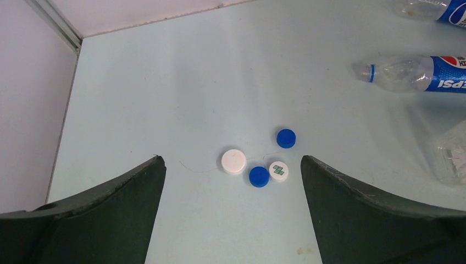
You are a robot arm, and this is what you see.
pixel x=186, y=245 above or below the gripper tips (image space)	below
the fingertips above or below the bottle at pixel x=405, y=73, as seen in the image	below
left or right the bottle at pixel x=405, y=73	right
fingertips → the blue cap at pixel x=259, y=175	21.6 cm
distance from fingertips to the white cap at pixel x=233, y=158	22.5 cm
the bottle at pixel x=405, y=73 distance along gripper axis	23.0 cm
